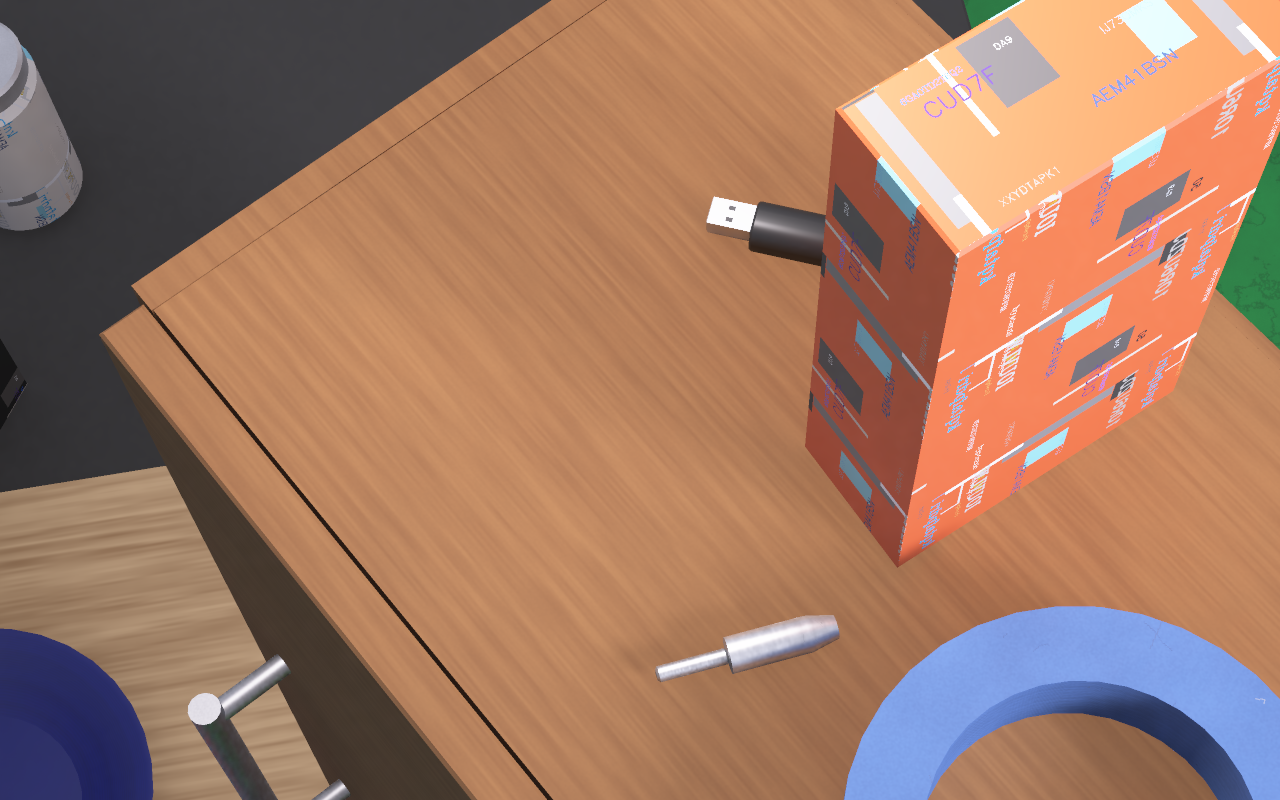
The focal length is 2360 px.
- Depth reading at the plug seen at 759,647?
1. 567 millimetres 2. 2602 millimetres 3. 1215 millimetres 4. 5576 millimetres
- 1
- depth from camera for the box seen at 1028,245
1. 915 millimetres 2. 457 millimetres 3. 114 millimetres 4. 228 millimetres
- 2
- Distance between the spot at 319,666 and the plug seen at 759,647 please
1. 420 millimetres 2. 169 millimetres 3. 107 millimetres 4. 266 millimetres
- 2
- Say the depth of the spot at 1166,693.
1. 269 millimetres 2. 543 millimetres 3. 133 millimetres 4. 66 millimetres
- 2
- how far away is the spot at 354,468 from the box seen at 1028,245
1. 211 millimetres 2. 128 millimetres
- 1
